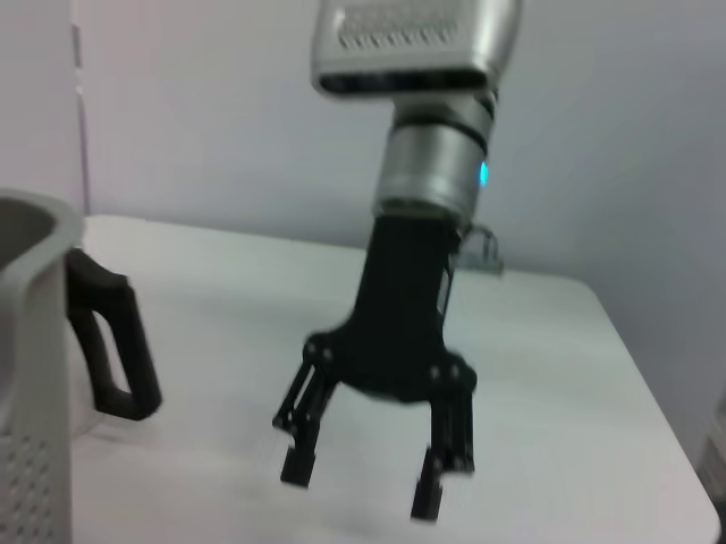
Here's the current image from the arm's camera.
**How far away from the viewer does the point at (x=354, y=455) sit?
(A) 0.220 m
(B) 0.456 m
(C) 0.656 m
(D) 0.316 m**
B

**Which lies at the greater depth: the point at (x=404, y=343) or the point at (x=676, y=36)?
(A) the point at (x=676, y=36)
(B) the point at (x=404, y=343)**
A

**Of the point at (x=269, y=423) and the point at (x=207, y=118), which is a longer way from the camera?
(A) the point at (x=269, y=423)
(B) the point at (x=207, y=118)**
B

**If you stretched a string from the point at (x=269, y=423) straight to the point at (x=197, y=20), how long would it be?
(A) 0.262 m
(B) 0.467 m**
B

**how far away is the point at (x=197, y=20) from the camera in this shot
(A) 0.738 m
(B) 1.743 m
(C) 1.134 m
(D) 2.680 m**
A

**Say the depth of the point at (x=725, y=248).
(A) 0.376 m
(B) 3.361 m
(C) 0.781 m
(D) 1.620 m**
C

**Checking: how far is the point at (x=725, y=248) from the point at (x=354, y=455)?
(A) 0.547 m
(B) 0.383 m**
A

